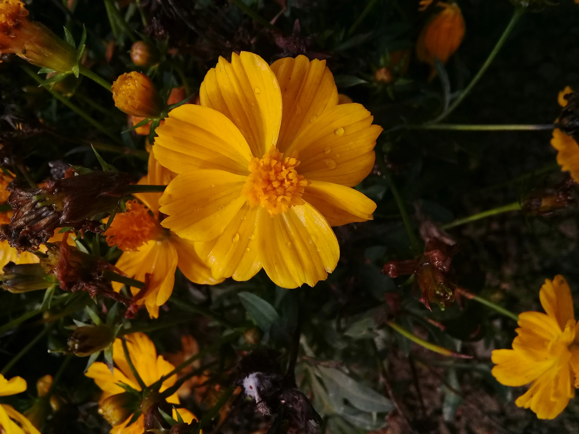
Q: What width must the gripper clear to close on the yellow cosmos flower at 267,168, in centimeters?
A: about 4.8 centimeters
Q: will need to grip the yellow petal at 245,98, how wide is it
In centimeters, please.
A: about 1.4 centimeters
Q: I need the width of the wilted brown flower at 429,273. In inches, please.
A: about 0.6 inches
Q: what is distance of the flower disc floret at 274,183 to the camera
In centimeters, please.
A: about 12.1 centimeters
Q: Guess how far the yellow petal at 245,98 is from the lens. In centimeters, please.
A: about 12.4 centimeters
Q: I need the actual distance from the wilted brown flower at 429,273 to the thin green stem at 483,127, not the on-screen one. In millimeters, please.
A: about 48 millimeters
